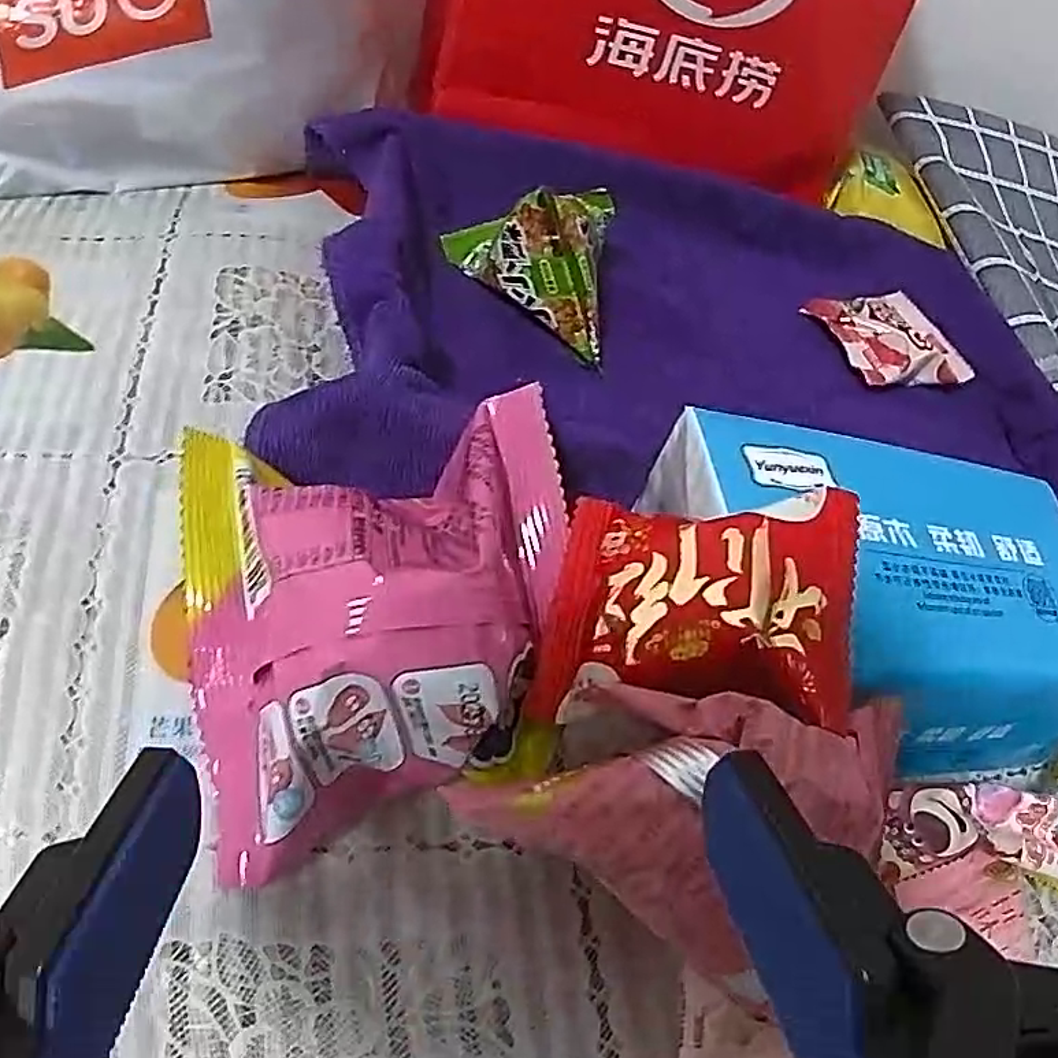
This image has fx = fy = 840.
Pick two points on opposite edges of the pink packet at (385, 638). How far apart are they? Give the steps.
Real span ≈ 8.9 cm
Edges: (193, 702), (555, 582)
Apparent span = sqrt((555 - 193)^2 + (702 - 582)^2) = 381 px
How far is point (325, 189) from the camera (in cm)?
36.1
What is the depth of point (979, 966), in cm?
6.3
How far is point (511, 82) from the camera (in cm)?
35.1
